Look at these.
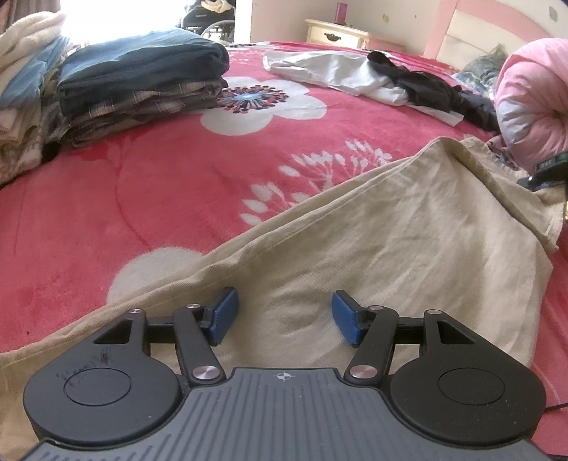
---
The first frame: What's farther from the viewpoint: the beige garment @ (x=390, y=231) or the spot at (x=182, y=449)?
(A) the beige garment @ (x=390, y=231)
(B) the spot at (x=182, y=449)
A
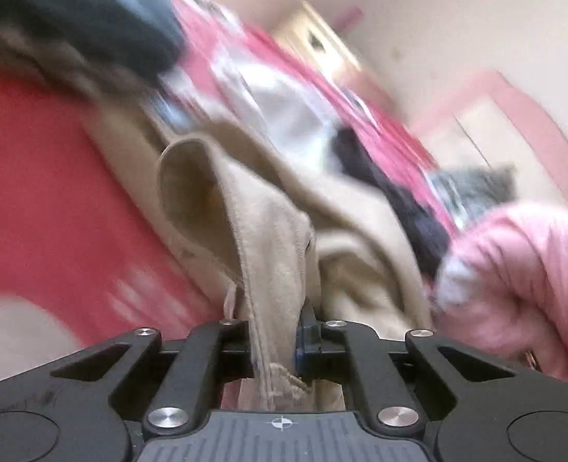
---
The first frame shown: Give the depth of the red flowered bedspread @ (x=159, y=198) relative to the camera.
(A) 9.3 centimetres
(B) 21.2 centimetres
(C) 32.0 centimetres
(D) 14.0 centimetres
B
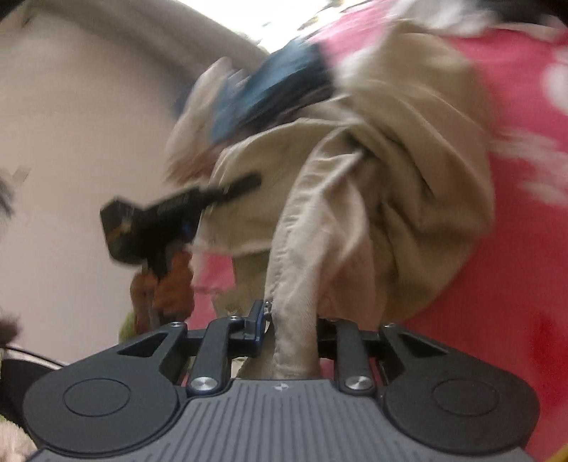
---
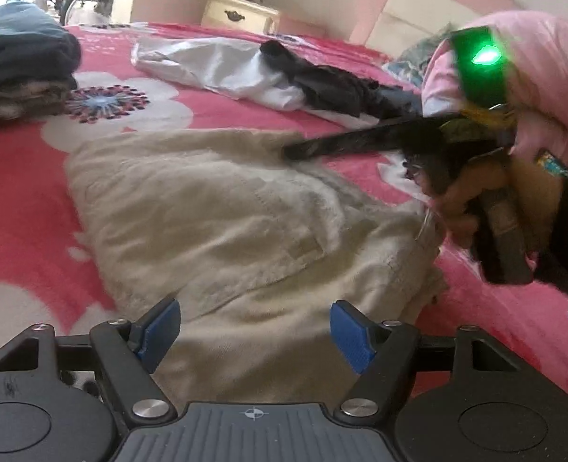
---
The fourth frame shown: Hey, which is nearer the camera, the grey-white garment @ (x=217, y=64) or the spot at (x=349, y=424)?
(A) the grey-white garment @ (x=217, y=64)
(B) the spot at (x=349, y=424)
B
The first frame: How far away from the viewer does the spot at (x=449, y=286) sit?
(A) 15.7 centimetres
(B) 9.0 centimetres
A
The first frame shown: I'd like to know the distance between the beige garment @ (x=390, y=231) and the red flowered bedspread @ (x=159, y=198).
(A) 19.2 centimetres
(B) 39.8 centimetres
A
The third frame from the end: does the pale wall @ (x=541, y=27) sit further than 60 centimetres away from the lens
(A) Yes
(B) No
A
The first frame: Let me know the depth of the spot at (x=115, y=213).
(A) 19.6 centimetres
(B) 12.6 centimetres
A
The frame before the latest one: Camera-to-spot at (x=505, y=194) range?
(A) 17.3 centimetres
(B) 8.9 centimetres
A
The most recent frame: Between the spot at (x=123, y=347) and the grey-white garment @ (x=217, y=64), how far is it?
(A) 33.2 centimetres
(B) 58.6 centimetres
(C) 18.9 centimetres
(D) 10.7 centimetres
B
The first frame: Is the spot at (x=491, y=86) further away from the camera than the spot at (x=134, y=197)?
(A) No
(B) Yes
B
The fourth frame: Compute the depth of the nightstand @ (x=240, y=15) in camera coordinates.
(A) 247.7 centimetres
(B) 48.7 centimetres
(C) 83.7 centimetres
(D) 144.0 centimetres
D
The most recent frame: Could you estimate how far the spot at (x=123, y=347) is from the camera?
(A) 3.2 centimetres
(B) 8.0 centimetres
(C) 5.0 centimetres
B
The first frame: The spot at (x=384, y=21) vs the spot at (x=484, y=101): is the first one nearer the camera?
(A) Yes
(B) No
B
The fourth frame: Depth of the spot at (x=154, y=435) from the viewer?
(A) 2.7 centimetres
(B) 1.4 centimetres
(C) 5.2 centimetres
C
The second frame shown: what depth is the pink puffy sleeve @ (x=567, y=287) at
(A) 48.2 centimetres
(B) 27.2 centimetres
A
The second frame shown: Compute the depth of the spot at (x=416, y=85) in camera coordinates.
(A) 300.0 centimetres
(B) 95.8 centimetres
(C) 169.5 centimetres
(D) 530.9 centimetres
C
